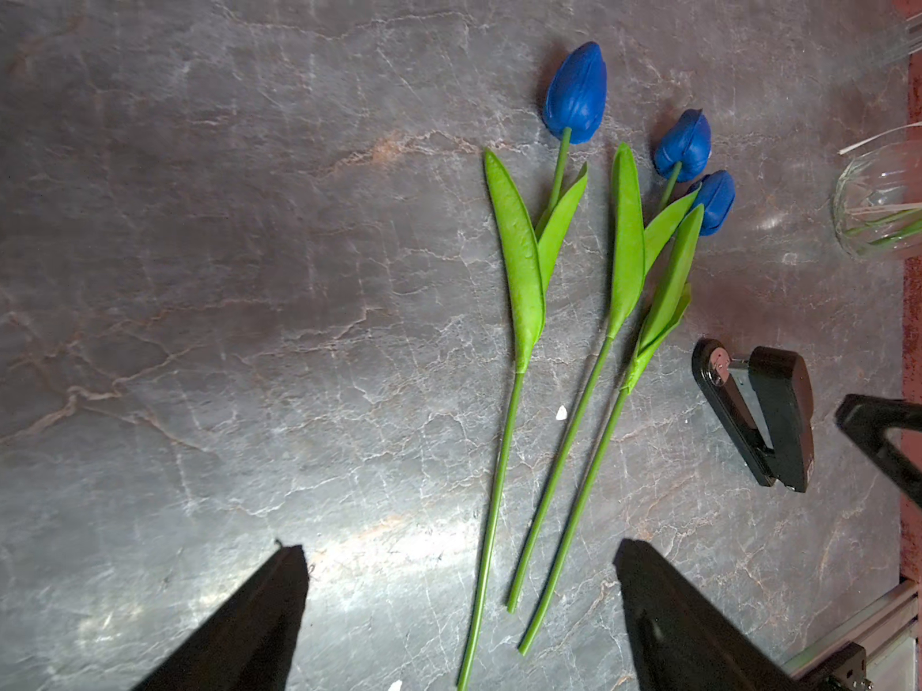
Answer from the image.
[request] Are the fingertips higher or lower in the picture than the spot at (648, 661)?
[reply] higher
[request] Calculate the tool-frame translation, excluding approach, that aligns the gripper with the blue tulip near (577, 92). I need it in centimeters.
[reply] 6.1 to the right, 10.6 up
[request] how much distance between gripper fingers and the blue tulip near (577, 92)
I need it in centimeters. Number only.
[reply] 21.7
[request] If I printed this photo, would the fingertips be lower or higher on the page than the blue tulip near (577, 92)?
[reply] lower
